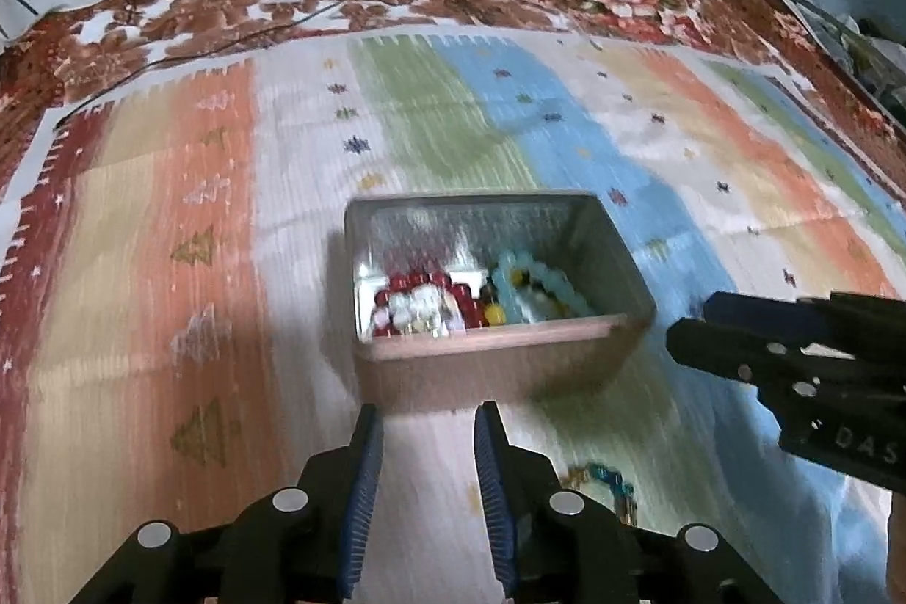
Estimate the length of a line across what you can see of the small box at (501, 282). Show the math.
True span: about 11.3 cm
Edges: (495, 193), (509, 401)
Span in the image = sqrt((509 - 495)^2 + (401 - 193)^2) = 208 px
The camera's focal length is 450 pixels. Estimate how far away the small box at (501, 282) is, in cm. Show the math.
Distance = focal length * true span / span in the image = 450 * 11.3 / 208 = 24.4 cm
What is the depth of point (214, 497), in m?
0.193
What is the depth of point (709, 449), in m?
0.223
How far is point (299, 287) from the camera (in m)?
0.274
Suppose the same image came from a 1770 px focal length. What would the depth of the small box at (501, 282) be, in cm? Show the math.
Distance = focal length * true span / span in the image = 1770 * 11.3 / 208 = 96.2 cm
